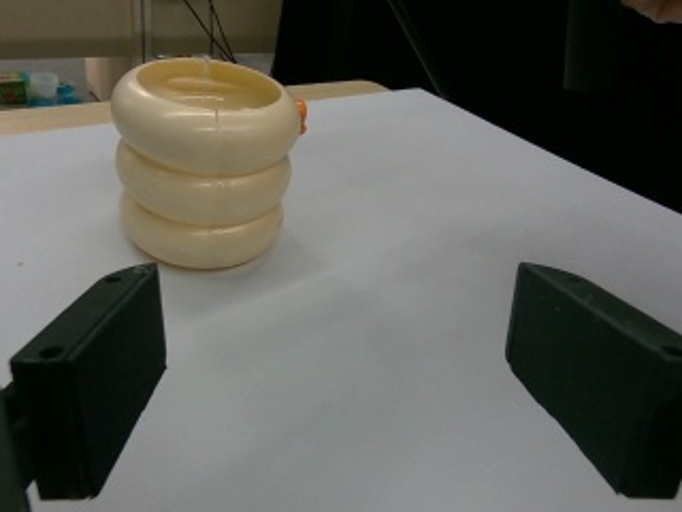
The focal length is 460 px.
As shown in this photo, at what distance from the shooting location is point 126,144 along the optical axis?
240 millimetres

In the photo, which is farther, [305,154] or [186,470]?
[305,154]

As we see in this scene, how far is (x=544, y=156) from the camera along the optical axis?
0.570 metres

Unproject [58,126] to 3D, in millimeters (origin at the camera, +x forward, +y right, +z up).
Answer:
(417, -271, 124)

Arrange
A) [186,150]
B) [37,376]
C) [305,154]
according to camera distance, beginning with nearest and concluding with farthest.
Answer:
[37,376] < [186,150] < [305,154]

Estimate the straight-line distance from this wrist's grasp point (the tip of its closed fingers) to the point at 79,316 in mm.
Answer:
60

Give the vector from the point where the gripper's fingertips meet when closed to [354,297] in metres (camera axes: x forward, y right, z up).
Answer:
(0.175, 0.008, -0.019)

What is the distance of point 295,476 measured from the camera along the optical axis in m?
0.190

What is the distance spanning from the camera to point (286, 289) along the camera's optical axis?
280 mm

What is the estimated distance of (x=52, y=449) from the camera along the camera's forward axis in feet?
0.207

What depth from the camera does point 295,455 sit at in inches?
7.76

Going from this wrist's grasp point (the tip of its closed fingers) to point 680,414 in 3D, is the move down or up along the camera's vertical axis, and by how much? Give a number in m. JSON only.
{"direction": "down", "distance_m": 0.017}

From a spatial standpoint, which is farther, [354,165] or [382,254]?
[354,165]

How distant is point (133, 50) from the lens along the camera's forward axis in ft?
4.656

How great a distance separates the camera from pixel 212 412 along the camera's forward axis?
202 mm

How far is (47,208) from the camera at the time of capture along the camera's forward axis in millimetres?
286

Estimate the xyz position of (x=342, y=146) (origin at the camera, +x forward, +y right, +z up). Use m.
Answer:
(0.467, 0.000, 0.111)

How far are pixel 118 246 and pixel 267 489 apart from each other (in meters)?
0.173

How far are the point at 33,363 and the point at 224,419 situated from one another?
0.505ft

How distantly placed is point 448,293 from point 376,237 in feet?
0.223

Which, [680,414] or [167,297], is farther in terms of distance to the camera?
[167,297]

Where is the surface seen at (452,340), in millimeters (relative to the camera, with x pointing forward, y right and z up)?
(279, 65, -50)

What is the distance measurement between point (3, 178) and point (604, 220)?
513 millimetres

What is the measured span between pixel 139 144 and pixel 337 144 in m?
0.275

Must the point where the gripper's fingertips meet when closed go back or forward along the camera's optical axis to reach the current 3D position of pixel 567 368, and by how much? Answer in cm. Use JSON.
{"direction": "back", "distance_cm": 2.7}

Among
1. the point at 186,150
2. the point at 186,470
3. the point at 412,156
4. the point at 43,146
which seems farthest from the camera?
the point at 412,156
